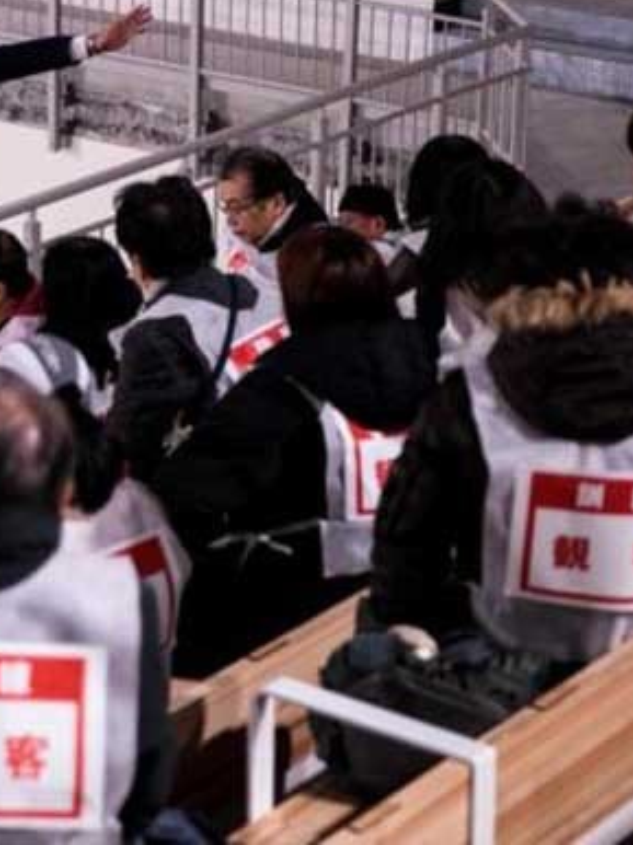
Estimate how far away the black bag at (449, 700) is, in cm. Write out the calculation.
Edge pixels: (343, 792), (549, 662)
Actual size ~ 31.8 cm
Size in pixels = sqrt((549 - 343)**2 + (792 - 662)**2) = 244 px
Focal length ~ 2700 px
Distance = focal length * actual size / size in pixels = 2700 * 31.8 / 244 = 351.9 cm
